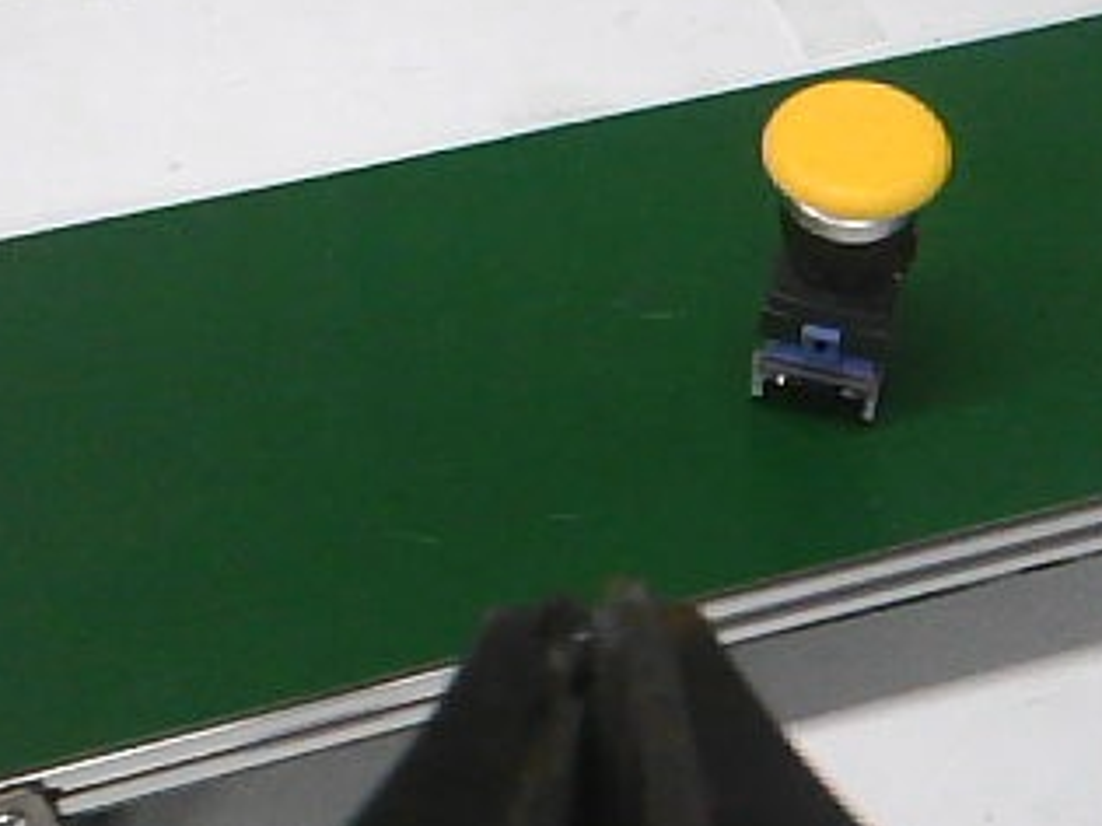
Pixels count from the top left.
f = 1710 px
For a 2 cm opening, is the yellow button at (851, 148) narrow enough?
Nope
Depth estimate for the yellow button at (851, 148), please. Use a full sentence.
Judging by eye, the yellow button at (851, 148) is 34.8 cm from the camera.
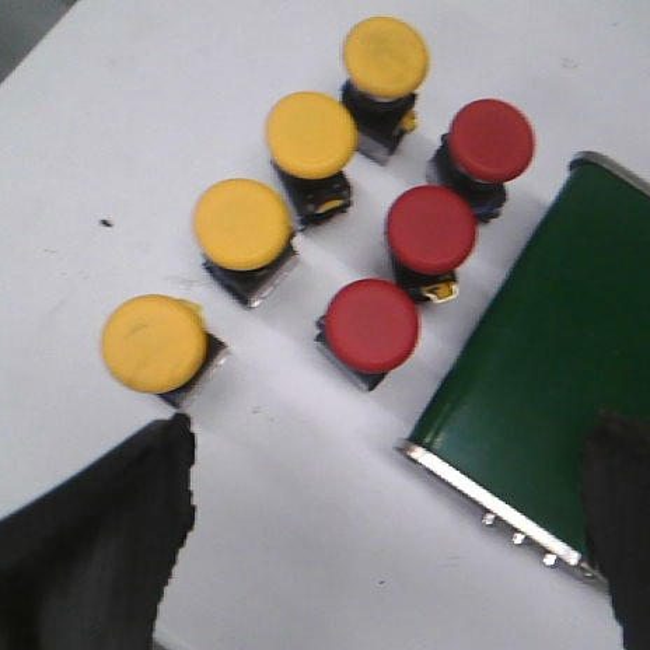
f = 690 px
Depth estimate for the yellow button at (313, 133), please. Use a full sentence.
Judging by eye, the yellow button at (313, 133) is 28.6 cm from the camera.
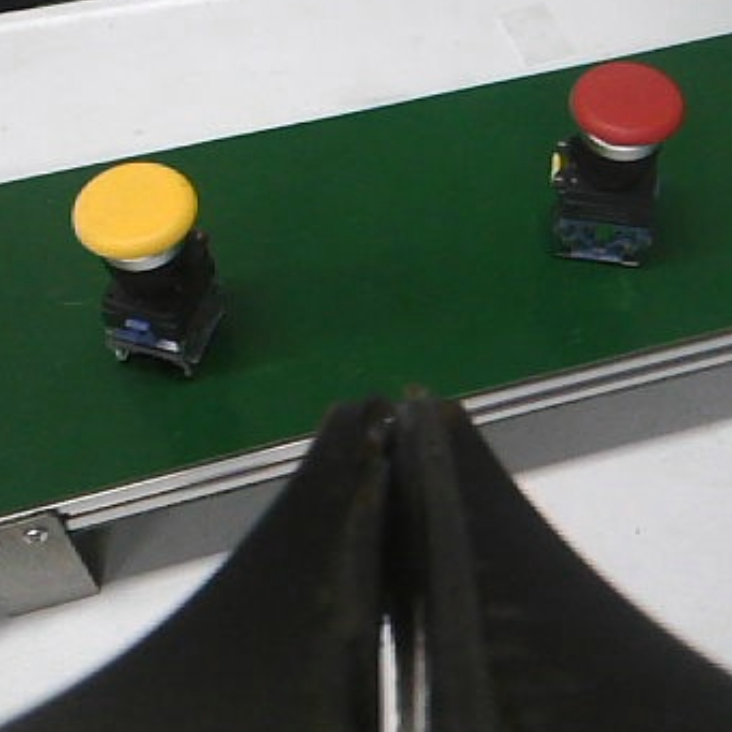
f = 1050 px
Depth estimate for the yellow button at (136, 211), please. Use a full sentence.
Judging by eye, the yellow button at (136, 211) is 32.5 cm from the camera.
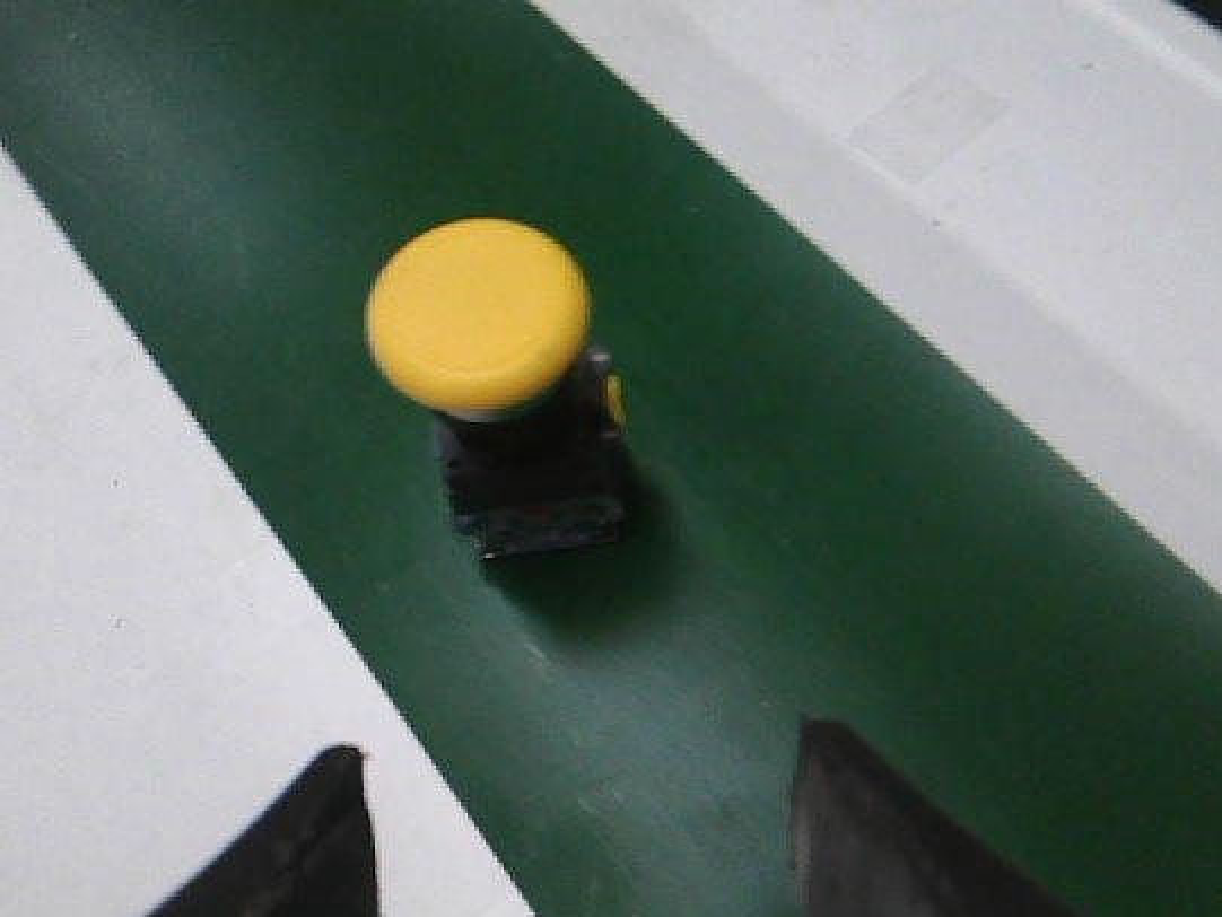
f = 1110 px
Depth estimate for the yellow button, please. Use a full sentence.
Judging by eye, the yellow button is 19.1 cm from the camera.
